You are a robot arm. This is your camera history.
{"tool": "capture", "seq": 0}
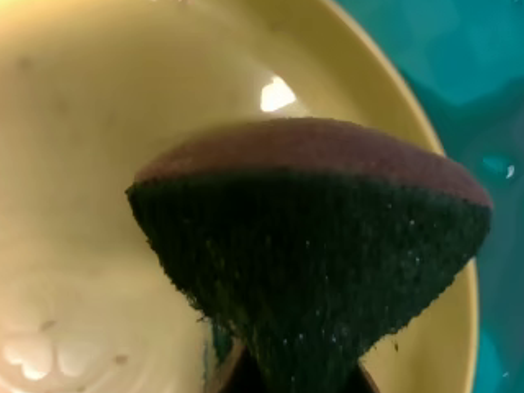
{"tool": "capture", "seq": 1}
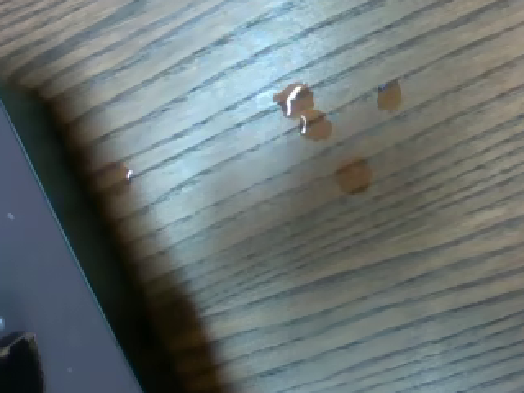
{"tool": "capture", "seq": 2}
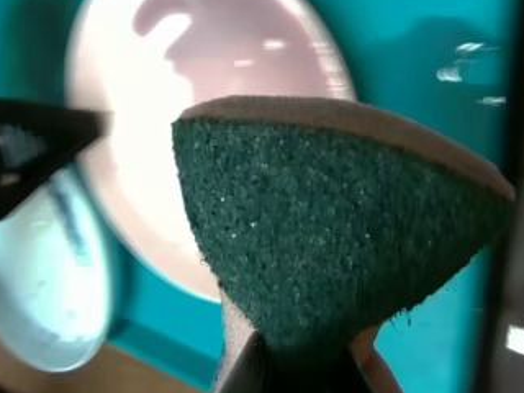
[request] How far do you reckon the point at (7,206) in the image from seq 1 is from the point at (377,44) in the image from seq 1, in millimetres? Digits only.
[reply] 150
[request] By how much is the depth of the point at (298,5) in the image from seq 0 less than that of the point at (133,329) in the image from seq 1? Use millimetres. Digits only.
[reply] 82
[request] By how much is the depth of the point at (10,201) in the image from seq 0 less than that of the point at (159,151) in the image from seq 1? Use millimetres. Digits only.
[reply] 82
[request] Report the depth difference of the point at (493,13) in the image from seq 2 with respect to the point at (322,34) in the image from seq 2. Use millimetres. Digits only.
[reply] -35
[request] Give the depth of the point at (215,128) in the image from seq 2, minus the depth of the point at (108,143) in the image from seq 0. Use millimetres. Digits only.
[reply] -35
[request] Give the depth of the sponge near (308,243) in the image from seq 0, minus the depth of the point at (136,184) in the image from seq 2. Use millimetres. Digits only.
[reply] -264
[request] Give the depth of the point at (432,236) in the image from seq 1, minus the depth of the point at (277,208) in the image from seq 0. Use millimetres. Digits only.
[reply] 128
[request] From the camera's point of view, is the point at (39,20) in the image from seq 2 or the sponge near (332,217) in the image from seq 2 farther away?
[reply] point at (39,20) in the image from seq 2
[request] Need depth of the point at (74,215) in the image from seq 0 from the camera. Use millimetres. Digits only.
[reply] 120
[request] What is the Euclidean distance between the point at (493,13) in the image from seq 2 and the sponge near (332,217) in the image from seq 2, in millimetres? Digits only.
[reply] 150
